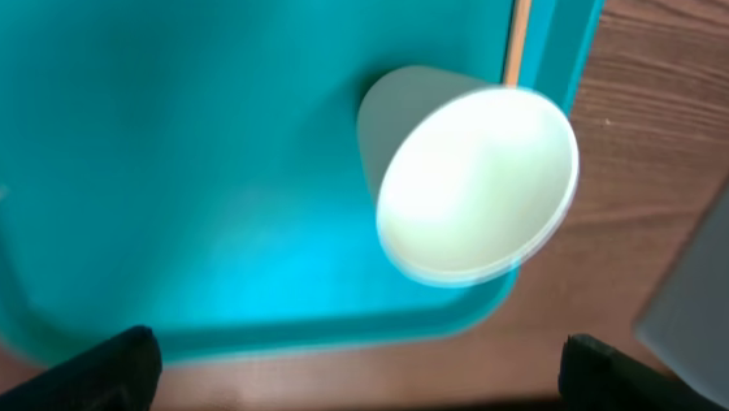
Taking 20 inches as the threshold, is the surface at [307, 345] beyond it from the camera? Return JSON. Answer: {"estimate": false}
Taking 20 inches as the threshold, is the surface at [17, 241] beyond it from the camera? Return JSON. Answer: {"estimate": false}
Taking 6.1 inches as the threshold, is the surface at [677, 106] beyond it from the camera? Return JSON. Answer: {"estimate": true}
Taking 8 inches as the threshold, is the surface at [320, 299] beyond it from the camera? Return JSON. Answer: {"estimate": true}
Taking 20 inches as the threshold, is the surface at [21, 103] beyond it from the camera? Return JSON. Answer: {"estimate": false}
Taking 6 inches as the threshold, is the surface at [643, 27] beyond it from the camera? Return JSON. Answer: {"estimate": true}
